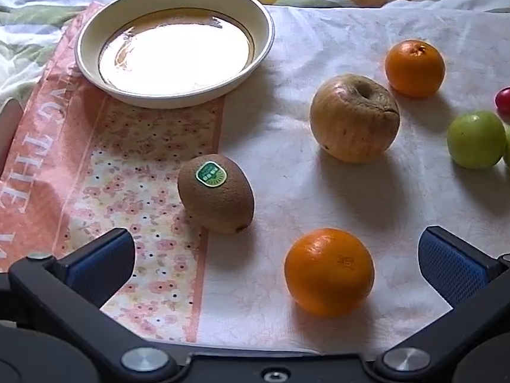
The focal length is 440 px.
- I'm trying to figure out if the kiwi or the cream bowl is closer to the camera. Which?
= kiwi
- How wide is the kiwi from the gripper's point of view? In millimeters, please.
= 48
